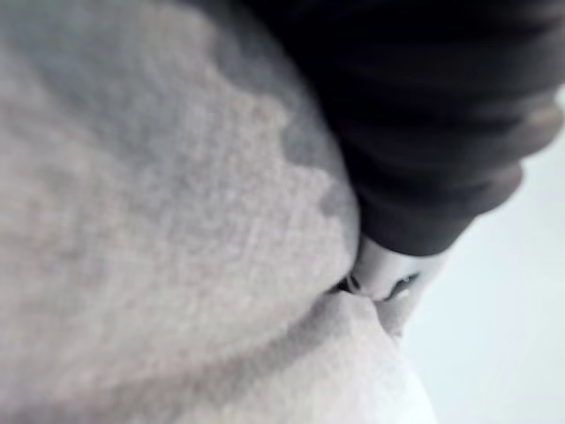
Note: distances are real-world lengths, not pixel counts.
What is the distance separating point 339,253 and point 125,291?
5.5cm

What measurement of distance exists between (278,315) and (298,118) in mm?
55

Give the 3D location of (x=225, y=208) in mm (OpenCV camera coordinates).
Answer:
(-15, -3, 61)

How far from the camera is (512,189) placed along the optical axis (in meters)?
0.071

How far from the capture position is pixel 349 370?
0.290 feet

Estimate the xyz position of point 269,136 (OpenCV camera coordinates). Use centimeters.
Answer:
(-0.5, -2.0, 6.3)

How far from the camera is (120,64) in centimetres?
4.9

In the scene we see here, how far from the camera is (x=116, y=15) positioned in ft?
0.155

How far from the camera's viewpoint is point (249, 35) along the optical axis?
2.01 inches

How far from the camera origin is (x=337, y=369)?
86 millimetres

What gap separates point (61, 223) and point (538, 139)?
3.64 inches

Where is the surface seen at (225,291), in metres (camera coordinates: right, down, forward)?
(-0.016, 0.018, 0.066)

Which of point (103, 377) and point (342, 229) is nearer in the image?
point (103, 377)

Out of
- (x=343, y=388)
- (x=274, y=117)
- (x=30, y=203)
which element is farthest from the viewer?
(x=343, y=388)

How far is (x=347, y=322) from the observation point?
9.0 cm

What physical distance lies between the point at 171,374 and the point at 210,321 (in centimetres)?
1.3

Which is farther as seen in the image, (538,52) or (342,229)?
(342,229)

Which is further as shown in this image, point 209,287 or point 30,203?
point 209,287

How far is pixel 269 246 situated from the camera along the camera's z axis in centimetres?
7.0

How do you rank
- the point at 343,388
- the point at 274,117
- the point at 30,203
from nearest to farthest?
the point at 30,203 < the point at 274,117 < the point at 343,388

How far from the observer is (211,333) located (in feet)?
0.219

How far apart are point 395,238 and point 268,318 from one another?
43 millimetres
